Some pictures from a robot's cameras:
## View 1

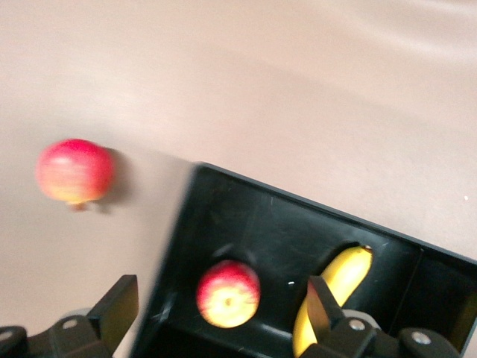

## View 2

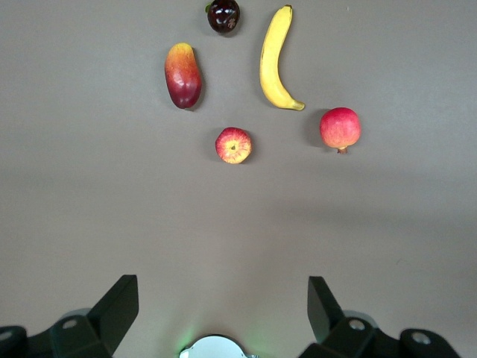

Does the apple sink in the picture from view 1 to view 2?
no
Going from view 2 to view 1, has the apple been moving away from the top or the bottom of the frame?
the top
